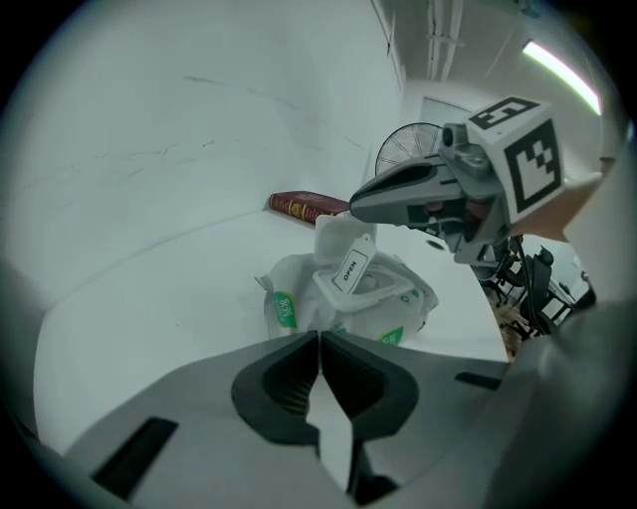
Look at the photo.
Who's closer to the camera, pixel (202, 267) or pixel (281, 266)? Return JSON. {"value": "pixel (281, 266)"}
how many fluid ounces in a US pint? 16 US fl oz
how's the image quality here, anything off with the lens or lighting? It's a fisheye view with dark corners and slightly soft focus, but the lighting is good enough to see the table clearly.
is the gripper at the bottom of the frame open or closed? Closed, tips together
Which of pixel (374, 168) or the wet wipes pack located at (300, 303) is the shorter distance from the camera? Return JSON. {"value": "wet wipes pack located at (300, 303)"}
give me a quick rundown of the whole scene A white table against a white wall holds a wipes pack with its lid up and a dark red book behind it. A gray gripper is in the foreground, and a second one with black-and-white markers on a white cube reaches in from the right. There's a round fan in the back, plus some black chairs off to the right.
